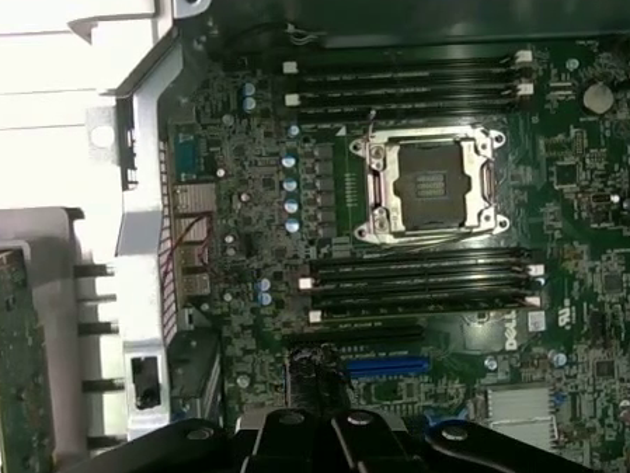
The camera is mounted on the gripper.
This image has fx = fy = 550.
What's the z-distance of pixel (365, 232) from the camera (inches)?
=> It's roughly 14.2 in from the lens.
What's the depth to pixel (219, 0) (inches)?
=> About 8.3 in from the camera.
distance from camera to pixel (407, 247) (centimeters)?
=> The camera is 36.4 cm from pixel (407, 247).
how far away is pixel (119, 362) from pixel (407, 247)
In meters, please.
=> roughly 0.210 m
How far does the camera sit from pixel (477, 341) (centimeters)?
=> 37.6 cm or so.
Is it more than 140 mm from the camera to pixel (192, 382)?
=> yep
